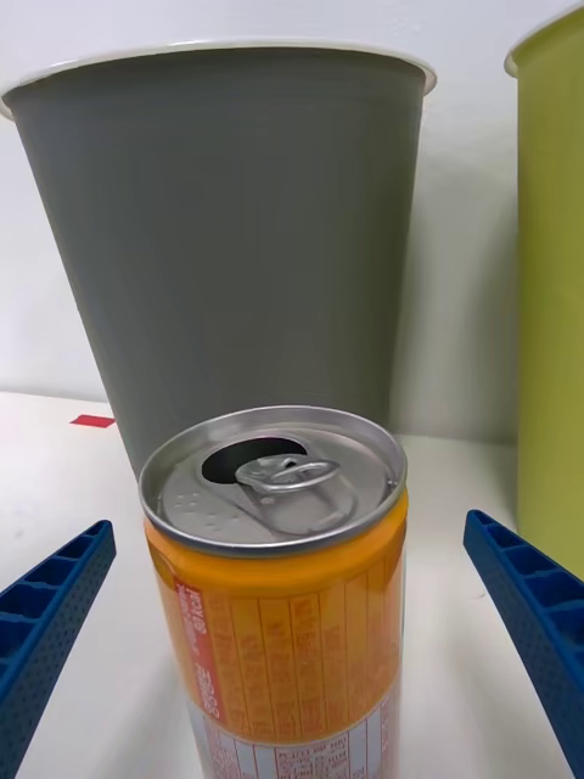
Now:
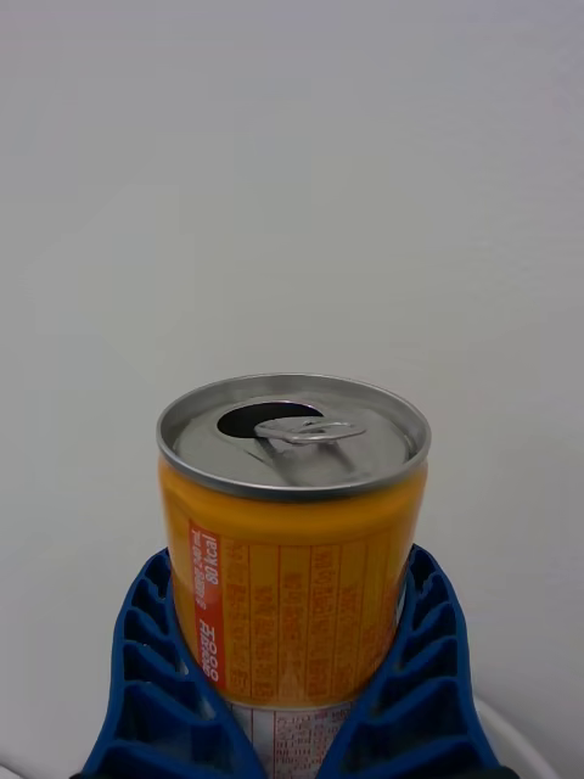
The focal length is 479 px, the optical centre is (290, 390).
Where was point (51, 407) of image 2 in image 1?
out of view
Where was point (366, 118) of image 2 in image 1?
out of view
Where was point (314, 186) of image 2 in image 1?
out of view
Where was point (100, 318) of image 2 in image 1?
out of view
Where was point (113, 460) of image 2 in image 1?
out of view
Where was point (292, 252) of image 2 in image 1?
out of view
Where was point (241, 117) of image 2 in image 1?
out of view
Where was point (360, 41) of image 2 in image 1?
out of view
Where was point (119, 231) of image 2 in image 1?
out of view
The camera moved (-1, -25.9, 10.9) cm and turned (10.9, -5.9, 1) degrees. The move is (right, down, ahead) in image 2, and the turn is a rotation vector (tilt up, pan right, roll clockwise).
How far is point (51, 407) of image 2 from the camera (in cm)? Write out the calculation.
Same point in image 1: out of view, so can't triangulate
Depth by eye ~ 30.3 cm
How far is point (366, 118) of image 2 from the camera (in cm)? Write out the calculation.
Same point in image 1: out of view, so can't triangulate
Depth by eye ~ 21.4 cm
